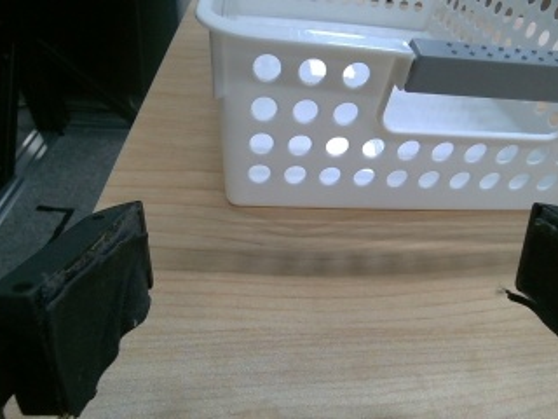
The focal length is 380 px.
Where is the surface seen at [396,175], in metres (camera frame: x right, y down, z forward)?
(0.052, -0.015, 0.165)

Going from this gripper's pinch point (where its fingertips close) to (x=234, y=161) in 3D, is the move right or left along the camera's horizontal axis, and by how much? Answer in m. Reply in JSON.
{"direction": "left", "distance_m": 0.032}

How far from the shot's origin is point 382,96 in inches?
5.28

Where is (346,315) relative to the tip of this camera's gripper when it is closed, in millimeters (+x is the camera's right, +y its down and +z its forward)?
(10, 31, 26)

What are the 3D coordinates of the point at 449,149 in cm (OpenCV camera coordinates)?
(7.2, -2.6, 15.7)

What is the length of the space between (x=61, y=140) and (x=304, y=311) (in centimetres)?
138.6

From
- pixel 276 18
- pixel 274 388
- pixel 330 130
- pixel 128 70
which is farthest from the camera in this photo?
pixel 128 70

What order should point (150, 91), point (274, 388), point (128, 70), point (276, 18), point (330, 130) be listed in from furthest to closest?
point (128, 70) > point (276, 18) > point (150, 91) > point (330, 130) > point (274, 388)

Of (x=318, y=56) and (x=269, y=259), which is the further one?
(x=269, y=259)

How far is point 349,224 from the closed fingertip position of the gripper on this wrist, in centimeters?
6.4

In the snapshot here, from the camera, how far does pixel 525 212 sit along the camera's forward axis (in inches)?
7.45

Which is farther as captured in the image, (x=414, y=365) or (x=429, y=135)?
(x=429, y=135)

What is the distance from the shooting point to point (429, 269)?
157 millimetres

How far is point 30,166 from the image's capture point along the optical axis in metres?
1.18

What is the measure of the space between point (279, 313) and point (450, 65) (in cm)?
10.2

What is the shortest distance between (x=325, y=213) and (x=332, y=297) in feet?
0.15

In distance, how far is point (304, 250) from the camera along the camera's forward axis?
160 mm

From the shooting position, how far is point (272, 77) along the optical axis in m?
0.13

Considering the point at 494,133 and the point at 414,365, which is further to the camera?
the point at 494,133

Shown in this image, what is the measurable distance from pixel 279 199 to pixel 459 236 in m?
0.09

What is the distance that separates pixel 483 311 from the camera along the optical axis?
14.4 centimetres

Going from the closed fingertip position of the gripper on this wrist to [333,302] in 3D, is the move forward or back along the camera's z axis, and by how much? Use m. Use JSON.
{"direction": "forward", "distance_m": 0.029}

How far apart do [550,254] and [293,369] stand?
8.1cm

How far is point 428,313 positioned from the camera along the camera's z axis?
0.14 m

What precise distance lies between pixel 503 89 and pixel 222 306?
123mm

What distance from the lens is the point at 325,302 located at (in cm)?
14.2

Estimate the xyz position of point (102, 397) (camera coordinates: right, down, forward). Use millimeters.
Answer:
(-52, 55, 113)
